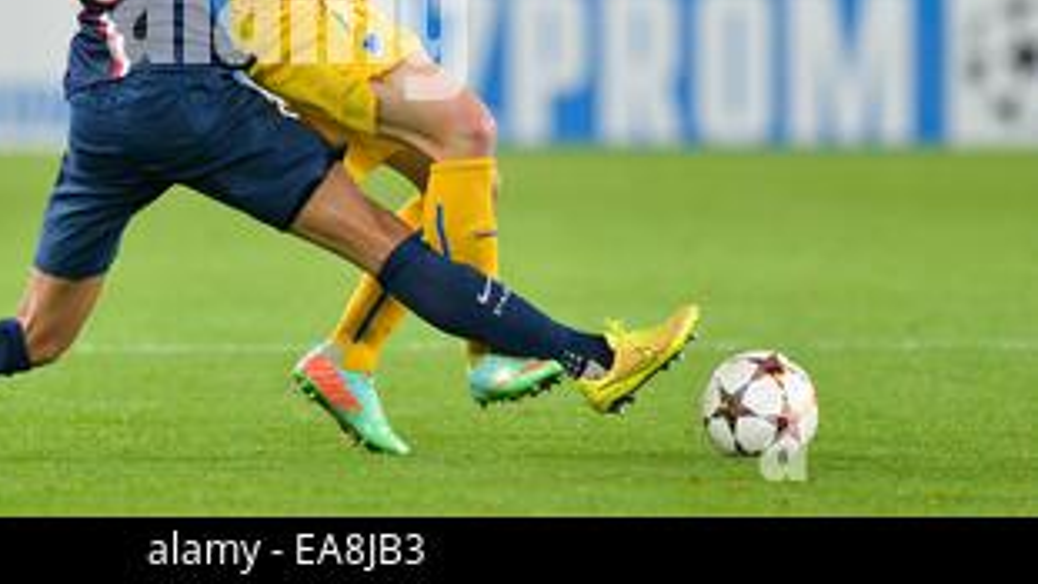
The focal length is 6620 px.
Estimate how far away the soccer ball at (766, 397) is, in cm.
1614.1
